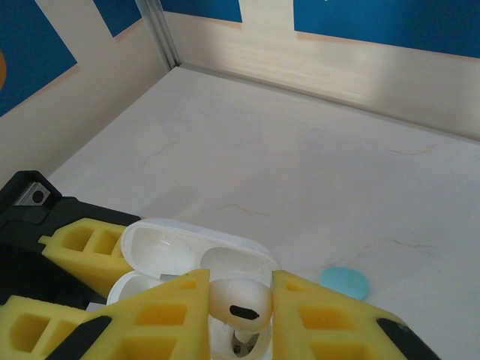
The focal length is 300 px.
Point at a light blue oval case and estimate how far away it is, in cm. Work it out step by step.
Location: (345, 283)
Edge pixels: (323, 271), (369, 289)
Size in the image = √((369 - 323)² + (289 - 271)²) = 49 px
Real size ≈ 5.9 cm
Distance = focal length · real size / size in the image = 300 · 5.9 / 49 = 36.1 cm
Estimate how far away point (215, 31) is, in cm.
68.7
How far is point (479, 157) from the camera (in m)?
0.469
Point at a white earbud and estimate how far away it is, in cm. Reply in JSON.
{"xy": [240, 298], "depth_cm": 8.1}
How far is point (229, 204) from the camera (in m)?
0.506
